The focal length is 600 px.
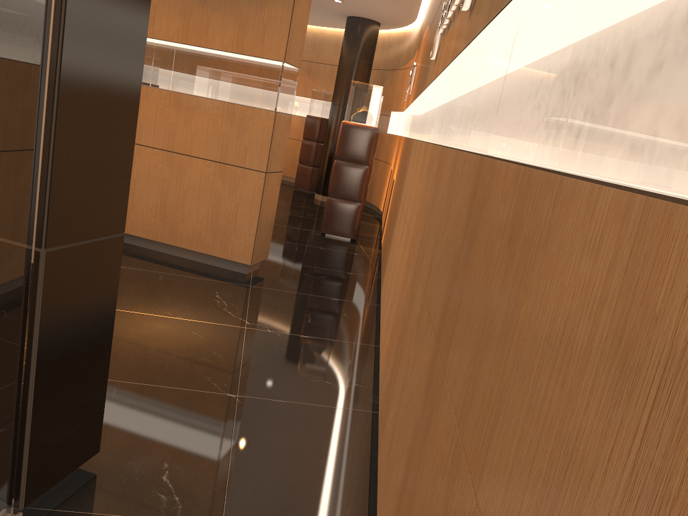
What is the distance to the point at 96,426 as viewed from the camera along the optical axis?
88.7 inches

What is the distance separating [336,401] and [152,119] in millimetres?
3290

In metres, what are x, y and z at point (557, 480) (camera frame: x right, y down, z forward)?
(0.23, 0.24, 0.64)

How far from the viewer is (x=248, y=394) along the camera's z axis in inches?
124

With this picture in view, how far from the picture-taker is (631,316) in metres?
0.54

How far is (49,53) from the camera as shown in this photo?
1626 mm

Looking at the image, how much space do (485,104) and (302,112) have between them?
11687 mm

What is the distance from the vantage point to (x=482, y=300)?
117 cm

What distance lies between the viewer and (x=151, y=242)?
18.2 feet

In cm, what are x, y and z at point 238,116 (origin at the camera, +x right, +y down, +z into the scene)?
(-89, -120, 506)

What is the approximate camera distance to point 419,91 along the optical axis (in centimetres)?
565

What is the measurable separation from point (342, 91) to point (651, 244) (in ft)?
34.9

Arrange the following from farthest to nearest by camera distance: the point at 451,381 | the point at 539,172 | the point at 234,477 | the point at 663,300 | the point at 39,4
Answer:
the point at 234,477 → the point at 39,4 → the point at 451,381 → the point at 539,172 → the point at 663,300

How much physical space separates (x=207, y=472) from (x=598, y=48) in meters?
2.17

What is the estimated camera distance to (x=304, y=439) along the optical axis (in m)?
2.80

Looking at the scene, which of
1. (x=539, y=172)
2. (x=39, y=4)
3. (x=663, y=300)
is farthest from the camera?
(x=39, y=4)

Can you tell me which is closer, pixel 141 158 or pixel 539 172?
pixel 539 172

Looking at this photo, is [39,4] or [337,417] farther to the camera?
[337,417]

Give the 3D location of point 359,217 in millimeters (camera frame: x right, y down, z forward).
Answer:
(197, -529, 7749)

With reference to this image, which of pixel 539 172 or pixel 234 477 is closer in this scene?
pixel 539 172

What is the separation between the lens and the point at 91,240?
1963 millimetres

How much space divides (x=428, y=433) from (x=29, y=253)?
123 centimetres

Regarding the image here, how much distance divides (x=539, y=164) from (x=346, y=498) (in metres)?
1.86
